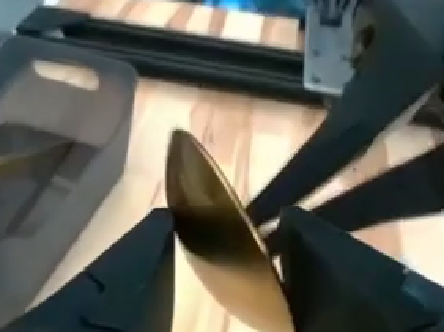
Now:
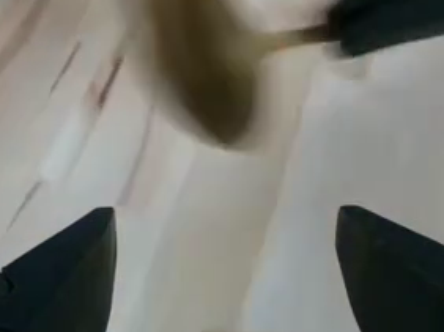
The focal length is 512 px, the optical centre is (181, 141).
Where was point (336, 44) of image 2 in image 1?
moved
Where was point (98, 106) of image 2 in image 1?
out of view
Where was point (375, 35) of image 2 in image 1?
moved
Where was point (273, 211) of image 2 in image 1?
out of view
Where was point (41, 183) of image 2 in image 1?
out of view
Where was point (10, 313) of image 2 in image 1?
on the gripper
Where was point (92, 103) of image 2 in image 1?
out of view
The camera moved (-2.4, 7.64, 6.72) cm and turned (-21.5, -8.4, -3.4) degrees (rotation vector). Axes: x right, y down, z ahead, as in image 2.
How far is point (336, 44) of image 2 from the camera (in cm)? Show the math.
Same point in image 1: it moved, so can't triangulate
Estimated depth ≈ 14.5 cm
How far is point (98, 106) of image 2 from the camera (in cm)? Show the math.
Same point in image 1: out of view, so can't triangulate
Estimated depth ≈ 20.6 cm
